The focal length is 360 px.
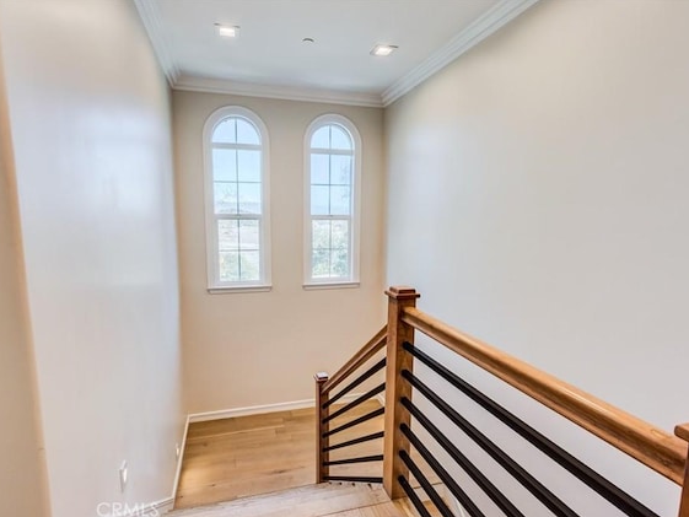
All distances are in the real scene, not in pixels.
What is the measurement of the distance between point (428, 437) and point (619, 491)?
9.82 ft

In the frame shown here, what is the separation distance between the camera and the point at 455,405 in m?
2.87

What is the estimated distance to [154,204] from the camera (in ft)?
8.21

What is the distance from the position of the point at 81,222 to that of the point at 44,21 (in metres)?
0.60

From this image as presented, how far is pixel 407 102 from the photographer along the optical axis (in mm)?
3678

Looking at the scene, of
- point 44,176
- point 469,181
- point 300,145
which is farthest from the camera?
point 300,145

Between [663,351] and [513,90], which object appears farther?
[513,90]

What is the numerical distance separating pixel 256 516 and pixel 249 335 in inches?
100

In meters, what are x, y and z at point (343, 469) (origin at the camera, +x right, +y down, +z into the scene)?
(-0.02, 2.07, 3.52)

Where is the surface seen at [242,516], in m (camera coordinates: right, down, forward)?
(-0.48, 1.22, 1.68)

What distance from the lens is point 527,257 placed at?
7.41ft

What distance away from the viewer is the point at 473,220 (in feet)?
8.96

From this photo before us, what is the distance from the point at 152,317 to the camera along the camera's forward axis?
2.36 m

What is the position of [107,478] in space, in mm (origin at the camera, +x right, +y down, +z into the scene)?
(-932, 864, 1373)

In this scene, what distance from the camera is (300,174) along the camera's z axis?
404cm

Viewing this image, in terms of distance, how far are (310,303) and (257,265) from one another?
77 centimetres

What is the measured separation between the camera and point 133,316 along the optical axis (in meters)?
1.86

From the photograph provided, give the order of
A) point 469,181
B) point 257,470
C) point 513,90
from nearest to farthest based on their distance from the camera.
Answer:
point 513,90, point 469,181, point 257,470

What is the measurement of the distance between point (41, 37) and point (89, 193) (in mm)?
504

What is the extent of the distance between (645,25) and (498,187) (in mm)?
1057

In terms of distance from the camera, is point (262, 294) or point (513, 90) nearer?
point (513, 90)

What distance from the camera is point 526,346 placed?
2.27 metres

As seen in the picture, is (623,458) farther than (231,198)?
No
